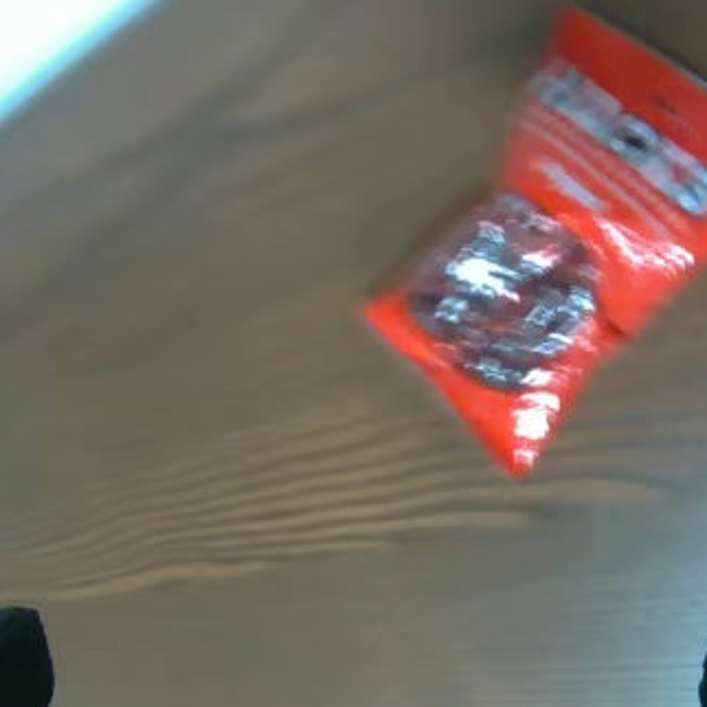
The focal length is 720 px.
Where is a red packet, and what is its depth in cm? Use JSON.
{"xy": [585, 231], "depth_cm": 27.8}
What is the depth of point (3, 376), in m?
0.511
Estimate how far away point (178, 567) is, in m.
0.435
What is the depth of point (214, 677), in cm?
42.7
